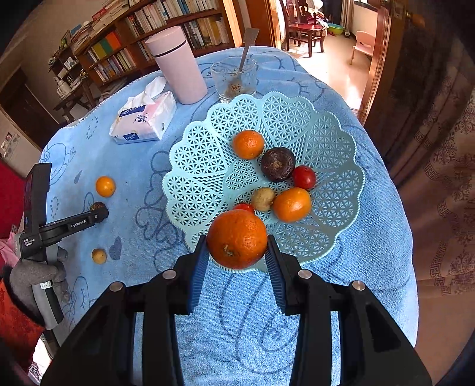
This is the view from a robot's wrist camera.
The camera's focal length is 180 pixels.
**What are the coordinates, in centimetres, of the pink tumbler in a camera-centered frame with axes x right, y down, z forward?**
(-10.4, -23.2, 20.1)

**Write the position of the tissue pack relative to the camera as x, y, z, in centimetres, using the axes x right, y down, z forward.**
(-15.0, -12.1, 26.4)

